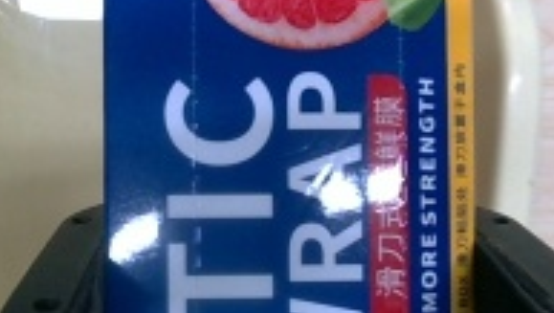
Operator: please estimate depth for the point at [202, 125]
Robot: Estimated at 3.2 inches.
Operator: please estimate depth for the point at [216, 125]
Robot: Estimated at 3.3 inches.
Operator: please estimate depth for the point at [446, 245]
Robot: Estimated at 3.4 inches.
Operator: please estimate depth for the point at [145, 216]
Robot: Estimated at 3.2 inches.
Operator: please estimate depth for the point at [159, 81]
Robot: Estimated at 3.3 inches.
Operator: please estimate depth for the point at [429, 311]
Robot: Estimated at 3.3 inches.
